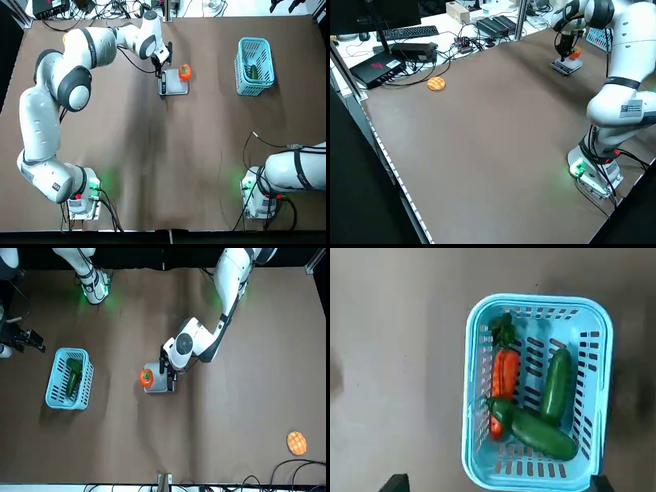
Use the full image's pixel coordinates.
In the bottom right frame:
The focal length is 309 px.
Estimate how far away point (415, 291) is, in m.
0.563
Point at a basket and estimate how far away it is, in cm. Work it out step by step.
Location: (473, 447)
Opposite edges: (464, 390), (609, 397)
Size in the image = √((609 − 464)² + (397 − 390)²) = 145 px
True size ≈ 20.0 cm
Depth = focal length × true size / size in the image = 309 × 20.0 / 145 = 42.6 cm
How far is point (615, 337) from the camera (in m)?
0.565
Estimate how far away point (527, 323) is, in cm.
56.3
